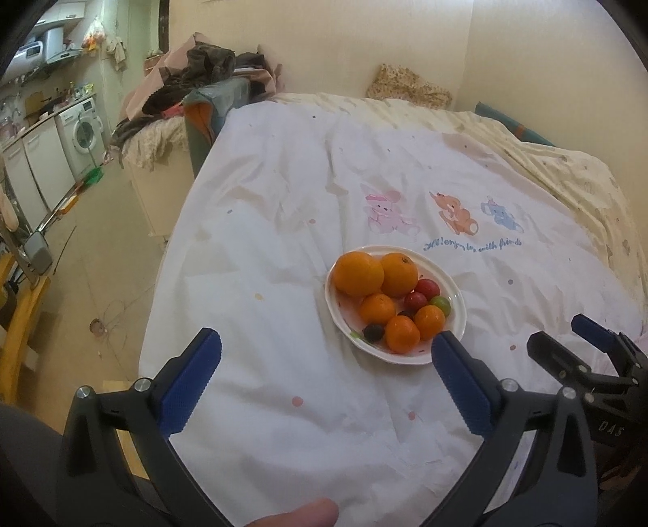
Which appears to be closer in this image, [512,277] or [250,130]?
[512,277]

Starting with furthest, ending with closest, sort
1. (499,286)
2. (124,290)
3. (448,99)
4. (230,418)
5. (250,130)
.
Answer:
(448,99), (124,290), (250,130), (499,286), (230,418)

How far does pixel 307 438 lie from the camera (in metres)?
0.190

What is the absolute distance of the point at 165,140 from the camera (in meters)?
0.574

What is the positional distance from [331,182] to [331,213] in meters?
0.107

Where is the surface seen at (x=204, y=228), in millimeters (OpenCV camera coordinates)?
(-190, -50, 358)

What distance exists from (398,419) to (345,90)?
175.0 cm

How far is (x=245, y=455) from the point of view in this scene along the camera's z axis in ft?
0.533

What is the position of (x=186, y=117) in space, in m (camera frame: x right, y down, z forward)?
(-0.285, -0.294, 0.393)

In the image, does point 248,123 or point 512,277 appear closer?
point 512,277

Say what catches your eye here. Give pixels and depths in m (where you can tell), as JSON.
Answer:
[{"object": "patterned pillow", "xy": [408, 86], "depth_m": 1.317}, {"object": "green fruit", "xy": [440, 305], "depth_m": 0.302}, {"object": "white bed sheet", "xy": [282, 243], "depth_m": 0.365}, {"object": "washing machine", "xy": [82, 132]}]

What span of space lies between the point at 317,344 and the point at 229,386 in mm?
105

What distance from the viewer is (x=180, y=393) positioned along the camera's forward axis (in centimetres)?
6.7

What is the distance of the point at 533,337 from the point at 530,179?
3.027ft

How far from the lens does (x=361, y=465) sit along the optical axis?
173mm

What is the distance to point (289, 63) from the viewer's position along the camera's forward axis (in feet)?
3.767

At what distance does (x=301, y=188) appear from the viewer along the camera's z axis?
468 mm

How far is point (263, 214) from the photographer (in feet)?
1.317
